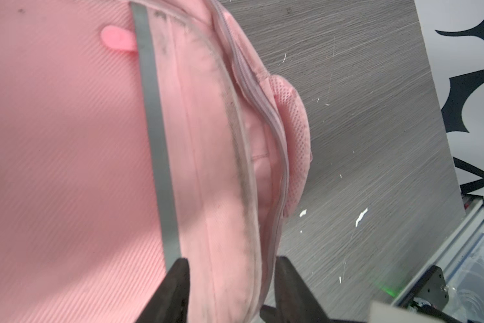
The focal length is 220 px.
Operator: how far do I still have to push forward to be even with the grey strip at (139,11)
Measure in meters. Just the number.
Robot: 0.110
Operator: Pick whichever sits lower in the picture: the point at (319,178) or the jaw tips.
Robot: the jaw tips
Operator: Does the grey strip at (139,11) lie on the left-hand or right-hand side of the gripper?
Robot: left
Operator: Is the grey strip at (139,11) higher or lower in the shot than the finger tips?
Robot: higher
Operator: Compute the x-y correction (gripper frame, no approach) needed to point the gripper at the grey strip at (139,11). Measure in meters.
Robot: left: 0.059, up: 0.100
